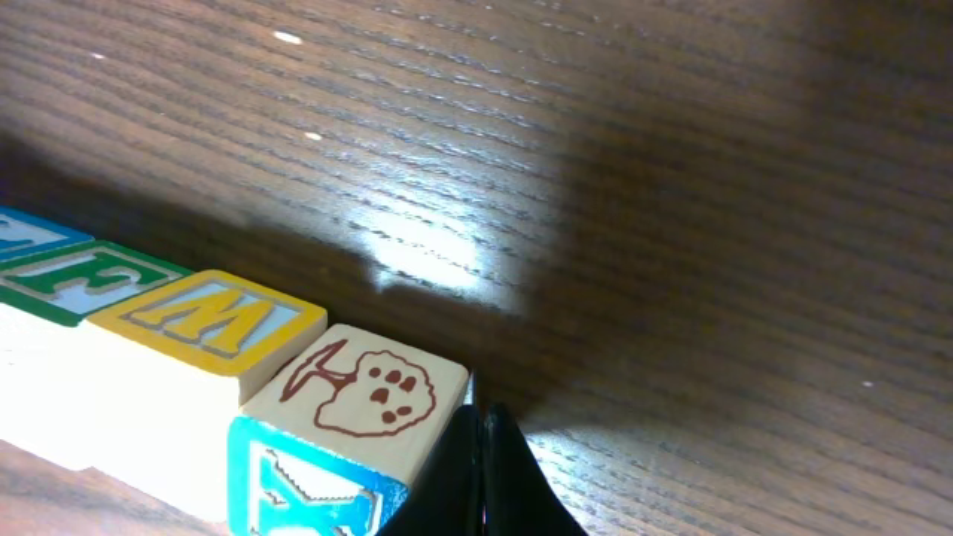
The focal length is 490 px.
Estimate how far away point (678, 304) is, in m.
0.084
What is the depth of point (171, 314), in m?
0.087
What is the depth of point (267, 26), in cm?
8.7
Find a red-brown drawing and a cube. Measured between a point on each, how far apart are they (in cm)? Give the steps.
Red-brown drawing: at (381, 401), depth ~ 8.3 cm
Cube: at (197, 341), depth ~ 8.2 cm
Offset in the image plane ~ 3.3 cm
Depth offset = 8.3 - 8.2 = 0.1 cm
Straight-line distance = sqrt(offset in the image plane**2 + depth offset**2) = sqrt(3.3**2 + 0.1**2) = 3.3 cm
